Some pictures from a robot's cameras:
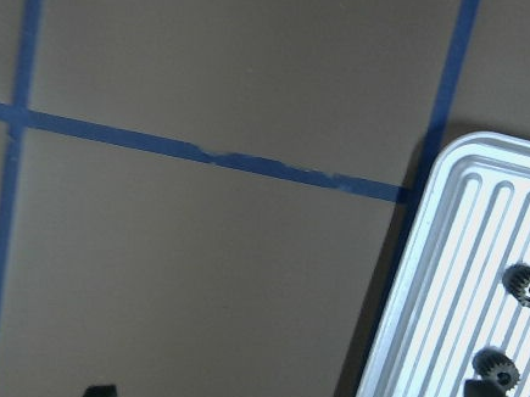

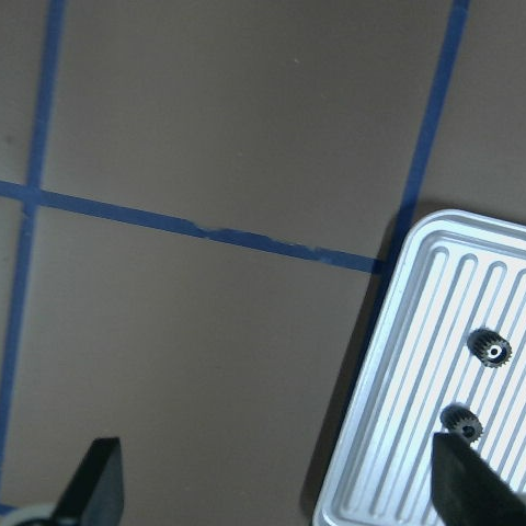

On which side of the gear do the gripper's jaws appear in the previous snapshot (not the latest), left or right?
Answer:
left
